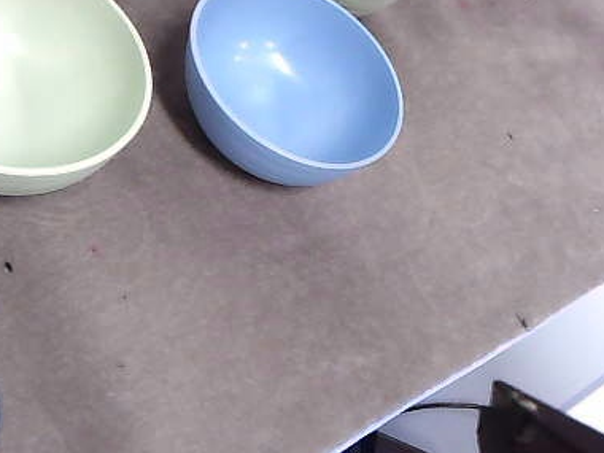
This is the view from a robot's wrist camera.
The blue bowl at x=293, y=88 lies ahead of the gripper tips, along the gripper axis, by 0.373m.
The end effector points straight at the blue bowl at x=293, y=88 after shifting 0.033m to the right and 0.013m up.
